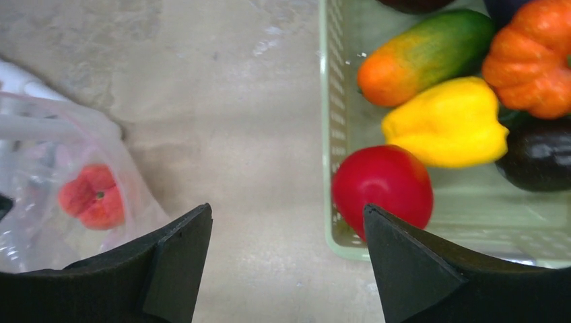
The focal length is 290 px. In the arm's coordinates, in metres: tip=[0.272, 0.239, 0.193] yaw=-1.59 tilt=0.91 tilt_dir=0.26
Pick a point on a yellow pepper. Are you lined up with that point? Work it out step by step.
Yellow pepper: at (445, 126)
Spot straight below the gripper: (326, 203)
Offset right in the picture ≈ 0.090 m
Offset up in the picture ≈ 0.060 m
Picture right, in the arm's axes = (cos(yaw), sin(yaw)) = (cos(-1.59), sin(-1.59)) = (-0.019, -1.000)
Picture up, in the arm's axes = (-sin(yaw), cos(yaw)) = (1.000, -0.019)
Move = offset right * picture right + offset up * picture up = 0.090 * (-0.019, -1.000) + 0.060 * (1.000, -0.019) = (0.058, -0.091) m
Goal = tip + move = (0.272, 0.239) + (0.058, -0.091) = (0.330, 0.148) m
Distance to move = sqrt(0.058^2 + (-0.091)^2) = 0.108 m
Lined up (within 0.02 m)? 0.108 >= 0.02, so no
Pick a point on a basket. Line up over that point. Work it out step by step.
Basket: at (504, 221)
Spot straight below the gripper: (326, 203)
Offset right in the picture ≈ 0.150 m
Offset up in the picture ≈ -0.021 m
Picture right, in the arm's axes = (cos(yaw), sin(yaw)) = (cos(-1.59), sin(-1.59)) = (-0.019, -1.000)
Picture up, in the arm's axes = (-sin(yaw), cos(yaw)) = (1.000, -0.019)
Move = offset right * picture right + offset up * picture up = 0.150 * (-0.019, -1.000) + (-0.021) * (1.000, -0.019) = (-0.024, -0.150) m
Goal = tip + move = (0.272, 0.239) + (-0.024, -0.150) = (0.248, 0.089) m
Distance to move = sqrt((-0.024)^2 + (-0.150)^2) = 0.152 m
Lined up to begin with (within 0.02 m)? 0.152 >= 0.02, so no
